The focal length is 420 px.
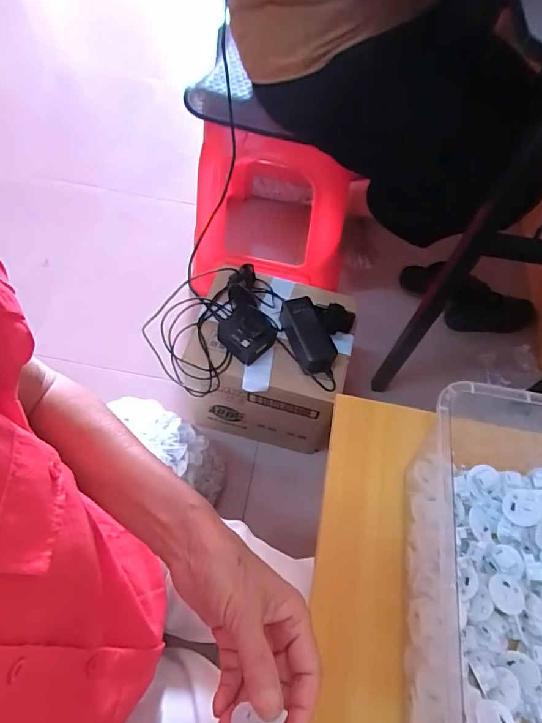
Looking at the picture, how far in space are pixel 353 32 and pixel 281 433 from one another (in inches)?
27.32

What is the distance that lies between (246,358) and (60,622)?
0.505m

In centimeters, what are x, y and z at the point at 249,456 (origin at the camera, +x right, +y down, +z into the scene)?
(-4.9, 22.4, 97.8)

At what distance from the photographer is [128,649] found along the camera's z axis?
1.110 feet

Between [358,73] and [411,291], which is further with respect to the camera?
[411,291]

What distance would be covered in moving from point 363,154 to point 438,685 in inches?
34.63

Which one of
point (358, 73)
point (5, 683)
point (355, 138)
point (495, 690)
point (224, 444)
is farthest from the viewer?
point (224, 444)

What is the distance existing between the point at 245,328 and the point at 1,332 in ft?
1.655

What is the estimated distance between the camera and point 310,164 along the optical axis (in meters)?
0.889

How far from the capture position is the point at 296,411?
78.6 centimetres

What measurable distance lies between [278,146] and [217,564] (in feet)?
2.619

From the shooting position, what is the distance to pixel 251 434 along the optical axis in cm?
95.6

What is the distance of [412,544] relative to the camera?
1.242ft

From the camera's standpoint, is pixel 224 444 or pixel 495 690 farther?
pixel 224 444

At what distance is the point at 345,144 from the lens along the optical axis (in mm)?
853

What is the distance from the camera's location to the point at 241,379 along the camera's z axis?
729 mm

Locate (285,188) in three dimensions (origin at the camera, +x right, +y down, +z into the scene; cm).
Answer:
(4.7, -52.9, 134.2)

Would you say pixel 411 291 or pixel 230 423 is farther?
pixel 411 291

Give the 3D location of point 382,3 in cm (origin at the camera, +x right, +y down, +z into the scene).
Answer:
(16.4, -52.4, 65.4)

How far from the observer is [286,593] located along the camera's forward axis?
0.865ft

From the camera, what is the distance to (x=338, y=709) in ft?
1.138

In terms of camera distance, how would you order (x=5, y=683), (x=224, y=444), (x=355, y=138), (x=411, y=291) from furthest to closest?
(x=411, y=291)
(x=224, y=444)
(x=355, y=138)
(x=5, y=683)

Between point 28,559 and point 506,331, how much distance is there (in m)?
1.295
